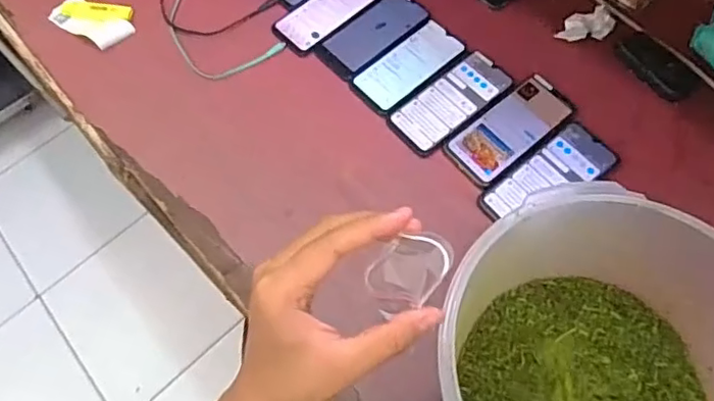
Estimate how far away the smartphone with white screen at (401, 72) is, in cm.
81.9
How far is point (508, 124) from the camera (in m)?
0.750
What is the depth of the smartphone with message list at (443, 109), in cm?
78.1
